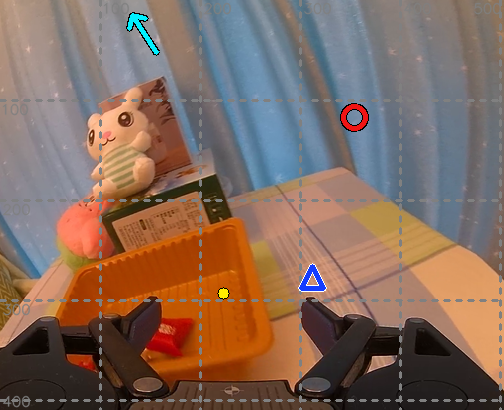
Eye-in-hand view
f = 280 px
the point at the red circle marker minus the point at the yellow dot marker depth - 315 mm
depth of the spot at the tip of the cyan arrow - 622 mm
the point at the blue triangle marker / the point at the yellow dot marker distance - 119 mm
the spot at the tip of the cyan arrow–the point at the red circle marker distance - 660 mm
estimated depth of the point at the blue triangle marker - 356 mm
